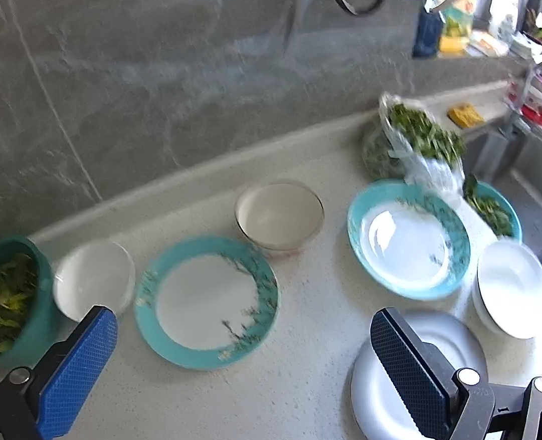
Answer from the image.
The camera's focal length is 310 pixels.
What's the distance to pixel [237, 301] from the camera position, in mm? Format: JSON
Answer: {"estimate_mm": 389}
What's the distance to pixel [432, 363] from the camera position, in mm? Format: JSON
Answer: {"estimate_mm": 74}
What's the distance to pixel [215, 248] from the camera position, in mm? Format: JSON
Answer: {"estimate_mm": 432}
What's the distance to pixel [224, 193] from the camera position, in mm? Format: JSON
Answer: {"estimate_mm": 503}
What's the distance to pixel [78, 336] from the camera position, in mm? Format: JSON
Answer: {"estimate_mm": 80}
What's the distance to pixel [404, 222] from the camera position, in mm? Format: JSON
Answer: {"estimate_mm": 462}
